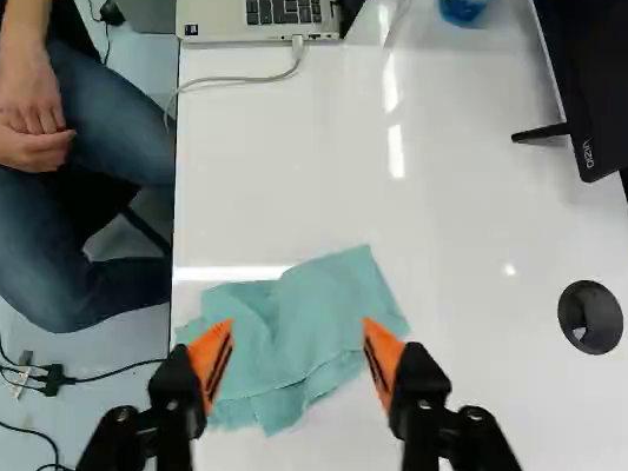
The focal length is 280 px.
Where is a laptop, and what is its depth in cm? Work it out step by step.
Position in the image: (213, 12)
Edges: (176, 12), (357, 12)
Size in the image = 357 - 176 = 181 px
Actual size ~ 24.4 cm
Distance = focal length * actual size / size in the image = 280 * 24.4 / 181 = 37.7 cm
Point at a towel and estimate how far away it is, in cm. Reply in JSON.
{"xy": [297, 322], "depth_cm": 29.6}
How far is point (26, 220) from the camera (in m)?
0.502
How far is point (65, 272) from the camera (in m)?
0.524
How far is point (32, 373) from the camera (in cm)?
102.0
